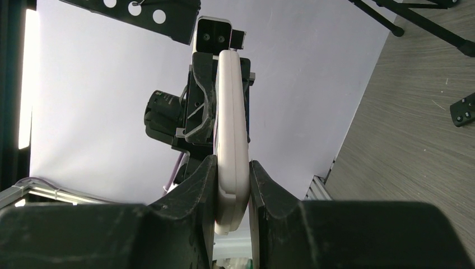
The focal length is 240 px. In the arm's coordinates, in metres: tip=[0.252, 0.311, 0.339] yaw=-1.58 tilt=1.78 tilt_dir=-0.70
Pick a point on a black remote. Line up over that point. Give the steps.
Black remote: pixel (462, 109)
Where the gripper would land: right of the picture
Gap right in the picture ~ 0.124 m, ignoring height (the point only appears left of the landing spot because of the viewpoint)
Gap up in the picture ~ 0.203 m
Picture right, in the arm's axes = (cos(yaw), sin(yaw)) = (cos(-1.58), sin(-1.58)) = (-0.009, -1.000)
Picture up, in the arm's axes = (-sin(yaw), cos(yaw)) = (1.000, -0.009)
Move = gap right * picture right + gap up * picture up = 0.124 * (-0.009, -1.000) + 0.203 * (1.000, -0.009) = (0.202, -0.126) m
Target = tip + move = (0.252, 0.311) + (0.202, -0.126) = (0.454, 0.185) m
Length of the move = sqrt(0.202**2 + (-0.126)**2) = 0.238 m
Lined up before moving (within 0.02 m)? 0.238 >= 0.02, so no
